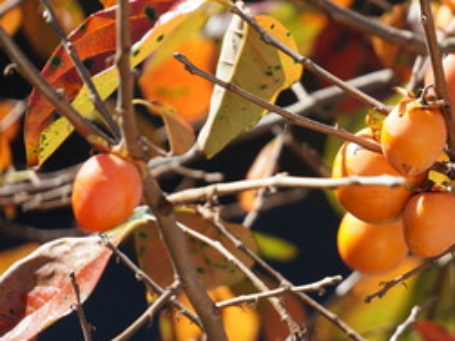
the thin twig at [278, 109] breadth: 0.003 metres
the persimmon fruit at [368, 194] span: 0.039 metres
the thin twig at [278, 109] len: 0.094 metres
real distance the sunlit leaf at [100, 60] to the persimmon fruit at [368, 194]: 0.157 metres
